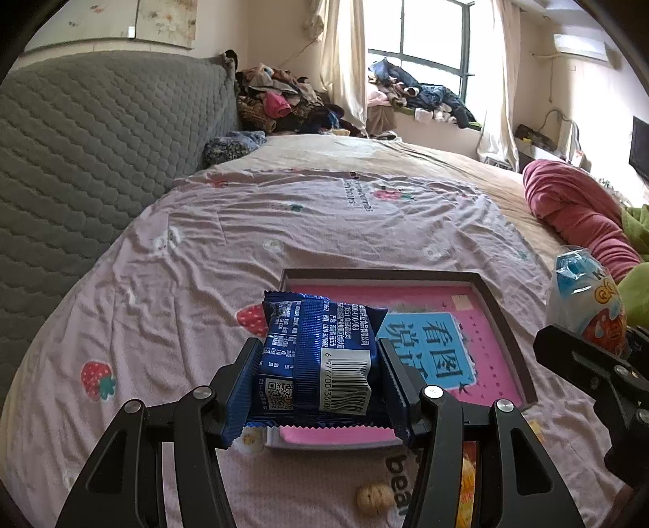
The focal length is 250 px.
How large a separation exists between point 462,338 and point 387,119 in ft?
8.242

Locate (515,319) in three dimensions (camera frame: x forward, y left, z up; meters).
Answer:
(0.305, -0.302, -0.082)

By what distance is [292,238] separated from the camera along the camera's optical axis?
43.2cm

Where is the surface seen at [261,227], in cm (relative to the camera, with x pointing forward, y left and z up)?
(45.5, 11.6, 6.9)

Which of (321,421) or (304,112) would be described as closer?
(321,421)

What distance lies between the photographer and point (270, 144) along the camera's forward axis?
1.157 m

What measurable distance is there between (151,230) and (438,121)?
278.4cm

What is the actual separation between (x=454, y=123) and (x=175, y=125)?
104.22 inches

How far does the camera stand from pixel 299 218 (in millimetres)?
488

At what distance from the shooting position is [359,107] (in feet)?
6.505

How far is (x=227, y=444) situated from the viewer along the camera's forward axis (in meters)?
0.060

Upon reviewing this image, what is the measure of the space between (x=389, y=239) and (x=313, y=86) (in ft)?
7.216

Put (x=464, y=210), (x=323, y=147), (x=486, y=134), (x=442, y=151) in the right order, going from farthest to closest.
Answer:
(x=486, y=134), (x=442, y=151), (x=323, y=147), (x=464, y=210)

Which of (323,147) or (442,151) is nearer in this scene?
(323,147)

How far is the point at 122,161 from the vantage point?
0.488m

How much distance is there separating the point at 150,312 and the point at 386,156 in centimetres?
105.2

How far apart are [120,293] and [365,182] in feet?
2.126

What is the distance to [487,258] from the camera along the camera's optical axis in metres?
0.412

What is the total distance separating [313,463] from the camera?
0.178 m

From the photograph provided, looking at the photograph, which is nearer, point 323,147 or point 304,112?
point 323,147

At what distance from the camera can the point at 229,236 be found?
0.439 m

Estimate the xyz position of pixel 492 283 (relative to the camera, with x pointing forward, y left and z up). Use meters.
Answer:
(0.366, -0.292, -0.029)

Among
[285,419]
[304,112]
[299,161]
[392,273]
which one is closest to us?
[285,419]
